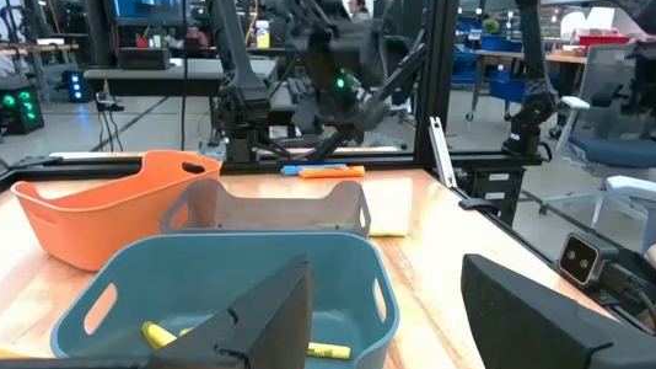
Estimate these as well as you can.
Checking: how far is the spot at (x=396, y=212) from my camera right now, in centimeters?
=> 59.2cm.
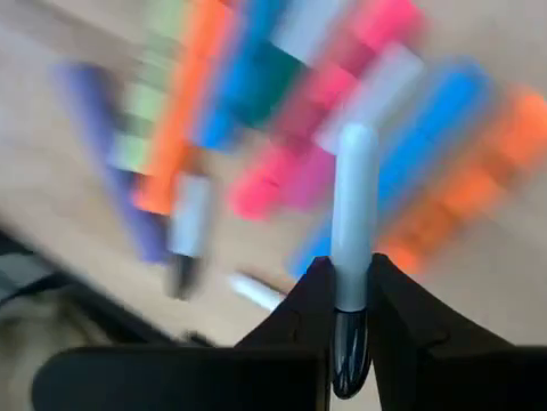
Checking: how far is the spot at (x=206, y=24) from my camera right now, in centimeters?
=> 16.5cm.
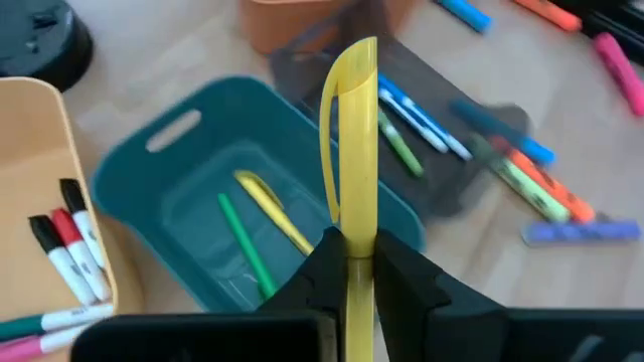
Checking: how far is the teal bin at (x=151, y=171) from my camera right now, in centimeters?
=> 25.1cm.
